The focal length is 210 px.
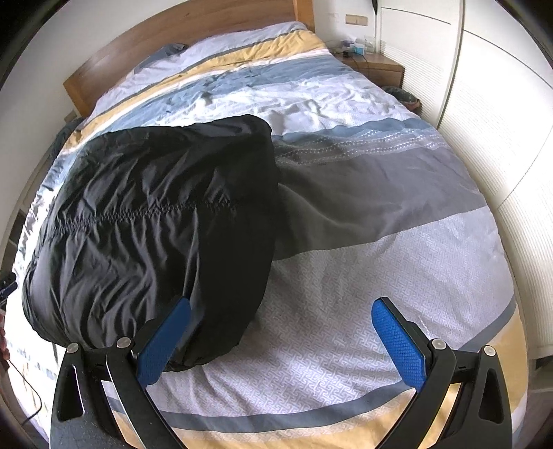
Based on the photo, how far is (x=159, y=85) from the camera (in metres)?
0.75

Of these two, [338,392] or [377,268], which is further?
[377,268]

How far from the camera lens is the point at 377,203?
267mm

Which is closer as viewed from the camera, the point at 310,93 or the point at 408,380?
the point at 408,380

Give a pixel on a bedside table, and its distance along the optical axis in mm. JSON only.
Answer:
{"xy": [377, 66], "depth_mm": 857}

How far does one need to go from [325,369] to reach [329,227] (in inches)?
6.40

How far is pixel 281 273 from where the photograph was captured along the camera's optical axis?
23.0 centimetres

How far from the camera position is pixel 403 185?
0.916 ft

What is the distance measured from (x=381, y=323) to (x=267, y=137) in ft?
0.79

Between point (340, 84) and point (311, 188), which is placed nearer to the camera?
point (311, 188)

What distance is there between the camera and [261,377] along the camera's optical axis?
0.589 ft

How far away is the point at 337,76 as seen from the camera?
51.7cm

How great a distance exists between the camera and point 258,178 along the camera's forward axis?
21.8 cm

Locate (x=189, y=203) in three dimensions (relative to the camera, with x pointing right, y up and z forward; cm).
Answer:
(-8.4, 3.0, 18.2)

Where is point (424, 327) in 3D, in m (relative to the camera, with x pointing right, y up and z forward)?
(0.160, -0.103, 0.183)

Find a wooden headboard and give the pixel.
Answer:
(173,38)

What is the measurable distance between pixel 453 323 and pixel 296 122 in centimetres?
43.3

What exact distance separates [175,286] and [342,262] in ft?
0.57

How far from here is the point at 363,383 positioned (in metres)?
0.17
